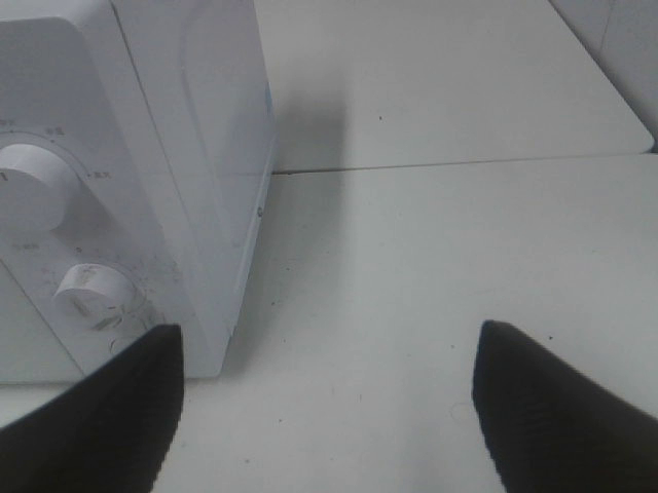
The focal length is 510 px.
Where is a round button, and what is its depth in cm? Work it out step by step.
Location: (39, 185)
Edges: (40, 147), (40, 230)
Span in pixels = 230 - 147 = 83 px
Real span ≈ 3.8 cm
Distance from the camera = focal length · real span / span in pixels = 510 · 3.8 / 83 = 23.3 cm
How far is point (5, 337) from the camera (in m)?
0.326
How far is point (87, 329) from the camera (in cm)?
31.4
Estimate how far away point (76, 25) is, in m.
0.191
